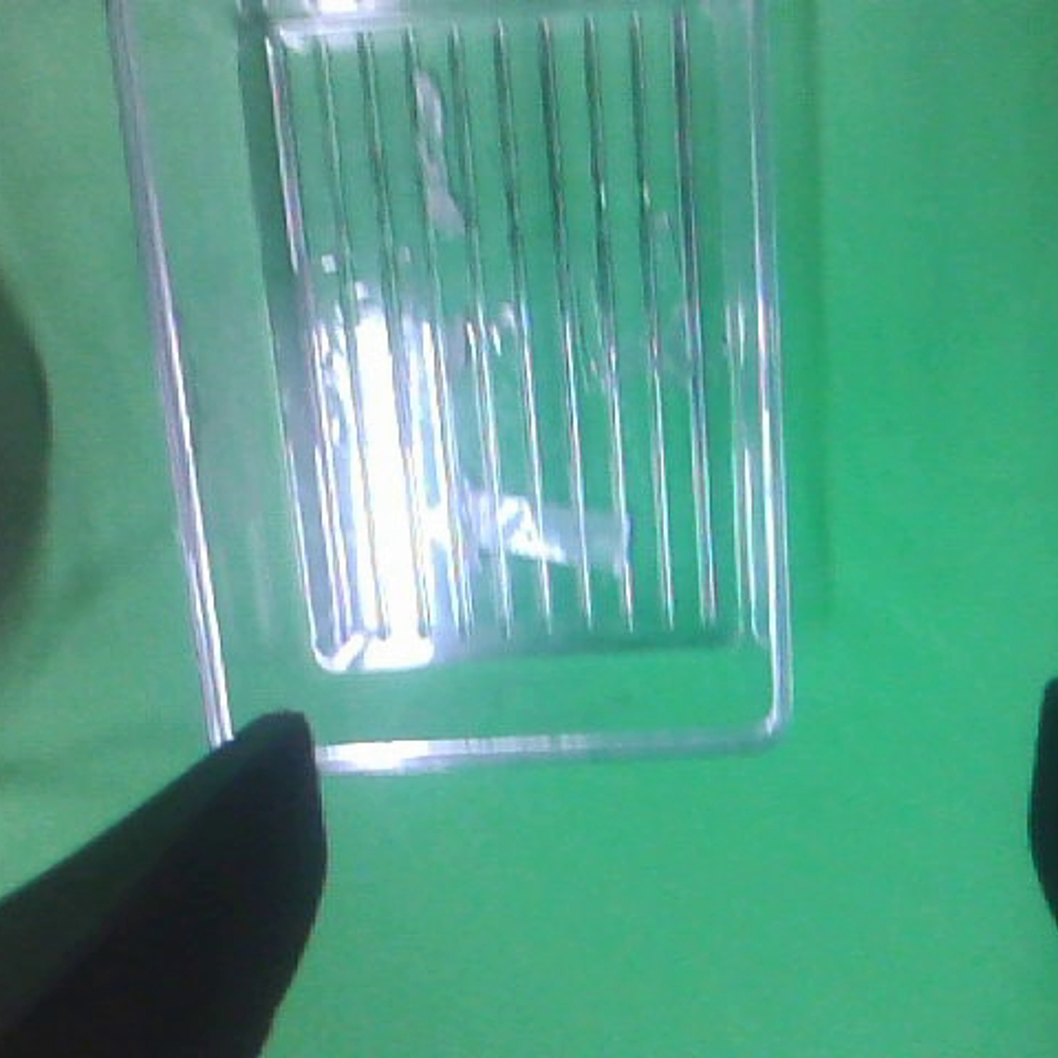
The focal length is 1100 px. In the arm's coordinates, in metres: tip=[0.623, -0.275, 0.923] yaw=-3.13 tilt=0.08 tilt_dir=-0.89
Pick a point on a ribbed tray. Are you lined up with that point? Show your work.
Ribbed tray: pixel (481, 375)
Going straight down, the gripper lands at: (674, 403)
Gap right in the image ≈ -0.051 m
Gap up in the image ≈ 0.007 m
Image right, in the arm's axes = (cos(yaw), sin(yaw)) = (cos(-3.13), sin(-3.13)) = (-1.000, -0.012)
Image up, in the arm's axes = (-sin(yaw), cos(yaw)) = (0.012, -1.000)
Move = gap right * image right + gap up * image up = -0.051 * (-1.000, -0.012) + 0.007 * (0.012, -1.000) = (0.051, -0.006) m
New position = tip + move = (0.623, -0.275) + (0.051, -0.006) = (0.674, -0.281) m
Distance to move = sqrt(0.051^2 + (-0.006)^2) = 0.051 m
Lined up (within 0.02 m)? 0.051 >= 0.02, so no
